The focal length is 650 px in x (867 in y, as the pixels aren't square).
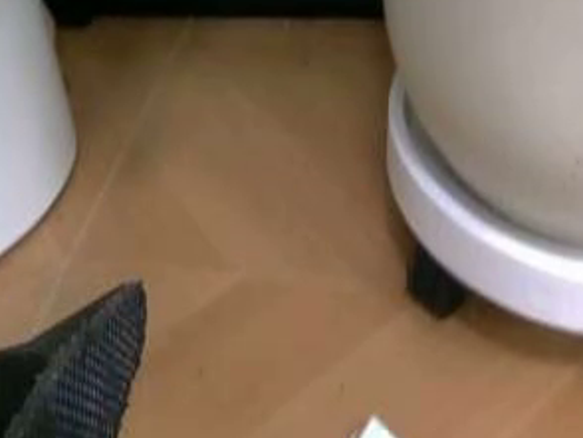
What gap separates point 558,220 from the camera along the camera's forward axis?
1.593ft

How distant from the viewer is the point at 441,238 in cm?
55.9

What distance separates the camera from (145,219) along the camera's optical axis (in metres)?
0.76

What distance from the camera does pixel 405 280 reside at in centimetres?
64.6

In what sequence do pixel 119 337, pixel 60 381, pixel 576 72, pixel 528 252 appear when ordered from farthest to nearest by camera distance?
pixel 528 252 > pixel 576 72 > pixel 119 337 > pixel 60 381

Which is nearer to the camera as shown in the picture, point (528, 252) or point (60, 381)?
point (60, 381)

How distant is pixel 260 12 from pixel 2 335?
21.03 inches

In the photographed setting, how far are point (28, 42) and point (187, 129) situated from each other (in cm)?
20.5

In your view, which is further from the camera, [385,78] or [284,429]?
[385,78]

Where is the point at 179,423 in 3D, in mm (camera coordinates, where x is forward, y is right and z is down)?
(581, -99, 138)

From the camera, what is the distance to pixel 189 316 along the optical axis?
25.91 inches

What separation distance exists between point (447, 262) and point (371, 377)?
0.10m

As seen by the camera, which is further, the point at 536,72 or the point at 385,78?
the point at 385,78

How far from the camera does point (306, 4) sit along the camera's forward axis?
99.5 cm

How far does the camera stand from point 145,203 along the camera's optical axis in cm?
78.0

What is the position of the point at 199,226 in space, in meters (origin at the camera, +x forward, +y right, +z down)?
(0.740, -0.101, 0.008)

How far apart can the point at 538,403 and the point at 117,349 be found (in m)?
0.50

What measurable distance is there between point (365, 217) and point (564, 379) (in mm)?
255

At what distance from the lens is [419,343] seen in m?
0.59

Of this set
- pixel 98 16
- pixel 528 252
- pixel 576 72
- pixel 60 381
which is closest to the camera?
pixel 60 381

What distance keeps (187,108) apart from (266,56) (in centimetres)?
13.5

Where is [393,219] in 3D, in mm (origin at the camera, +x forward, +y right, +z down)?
(706, 115, 1)

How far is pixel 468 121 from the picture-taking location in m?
0.50
